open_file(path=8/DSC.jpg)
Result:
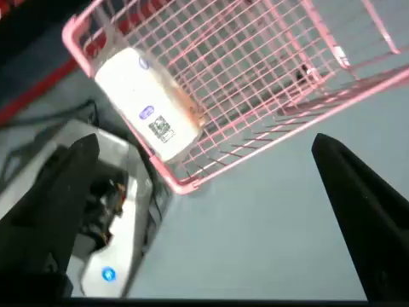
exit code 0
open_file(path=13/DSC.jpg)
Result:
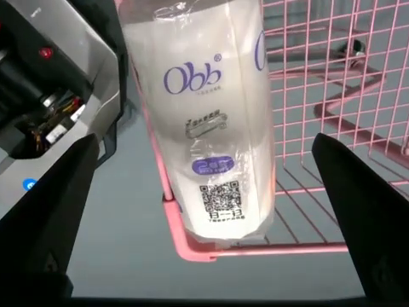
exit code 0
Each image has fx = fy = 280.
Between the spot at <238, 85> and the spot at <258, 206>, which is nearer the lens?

the spot at <238, 85>

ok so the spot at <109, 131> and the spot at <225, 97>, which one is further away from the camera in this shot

the spot at <109, 131>

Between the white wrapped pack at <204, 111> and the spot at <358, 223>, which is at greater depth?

the white wrapped pack at <204, 111>

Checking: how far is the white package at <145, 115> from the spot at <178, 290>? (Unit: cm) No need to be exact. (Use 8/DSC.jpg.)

95 cm

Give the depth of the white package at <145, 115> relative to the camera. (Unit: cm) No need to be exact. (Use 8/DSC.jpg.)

39 cm

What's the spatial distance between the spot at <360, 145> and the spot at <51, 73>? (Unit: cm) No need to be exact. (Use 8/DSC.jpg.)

124 cm

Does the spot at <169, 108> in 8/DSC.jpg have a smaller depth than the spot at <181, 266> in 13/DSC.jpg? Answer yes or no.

yes

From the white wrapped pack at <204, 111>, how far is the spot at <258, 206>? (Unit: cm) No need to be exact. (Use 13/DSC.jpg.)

8 cm

